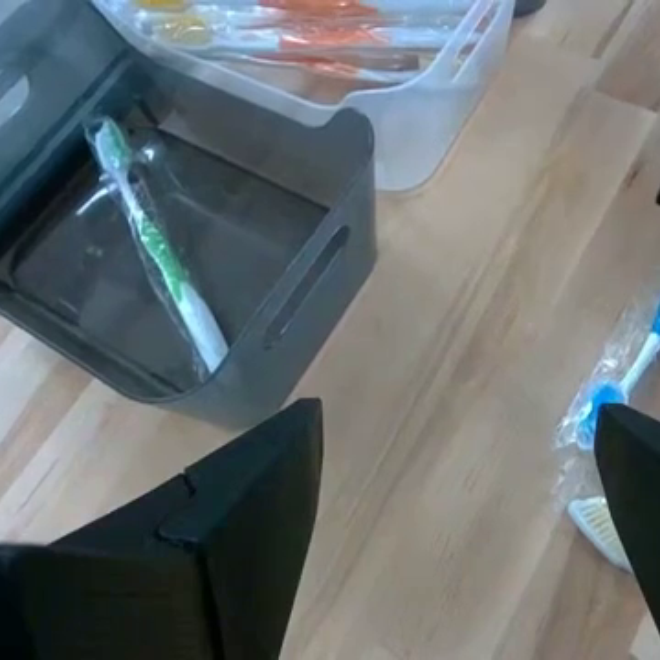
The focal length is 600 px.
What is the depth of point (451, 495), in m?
0.254
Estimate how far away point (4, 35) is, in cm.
26.9
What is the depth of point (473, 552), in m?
0.245
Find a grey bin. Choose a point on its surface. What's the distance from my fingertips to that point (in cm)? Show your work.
Where the fingertips would meet: at (462, 439), depth: about 11.0 cm
Grey bin: at (6, 220), depth: about 30.9 cm
Forward = object depth - fingertip depth = 30.9 - 11.0 = 19.9 cm
Right of the fingertips: about -22.1 cm
Down from the fingertips: about -8.0 cm
Total distance = sqrt(forward^2 + right^2 + down^2) = sqrt(19.9^2 + (-22.1)^2 + (-8.0)^2) = 30.8 cm
